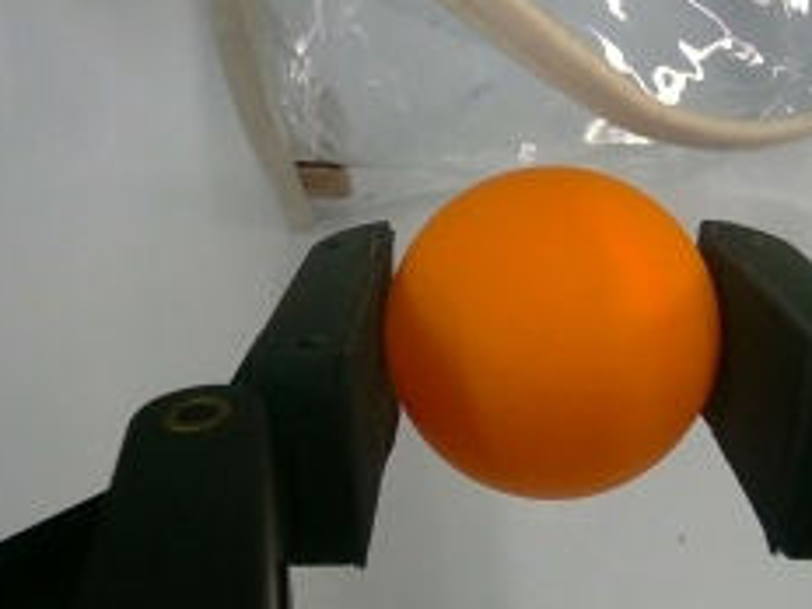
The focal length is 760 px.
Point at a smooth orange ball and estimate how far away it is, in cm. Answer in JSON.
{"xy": [551, 316], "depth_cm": 8.8}
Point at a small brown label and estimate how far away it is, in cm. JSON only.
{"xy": [320, 173], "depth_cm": 27.0}
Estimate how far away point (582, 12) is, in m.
0.32
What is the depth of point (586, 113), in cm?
31.9
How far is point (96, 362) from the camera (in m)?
0.32
